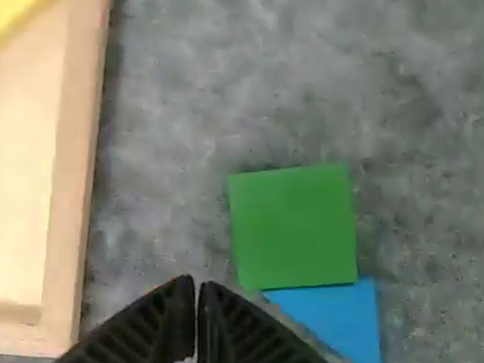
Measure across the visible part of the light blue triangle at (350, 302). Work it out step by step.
True size ≈ 2.4 cm
Endpoints: (321, 340), (370, 277)
Size in the image = sqrt((370 - 321)^2 + (340 - 277)^2) = 80 px
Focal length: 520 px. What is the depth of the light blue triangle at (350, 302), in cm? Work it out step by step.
Depth = focal length * true size / size in the image = 520 * 2.4 / 80 = 15.6 cm
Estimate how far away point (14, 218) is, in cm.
15.8
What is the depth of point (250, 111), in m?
0.164
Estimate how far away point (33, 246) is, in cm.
15.9
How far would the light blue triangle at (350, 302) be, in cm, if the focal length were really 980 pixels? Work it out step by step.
Depth = focal length * true size / size in the image = 980 * 2.4 / 80 = 29.4 cm
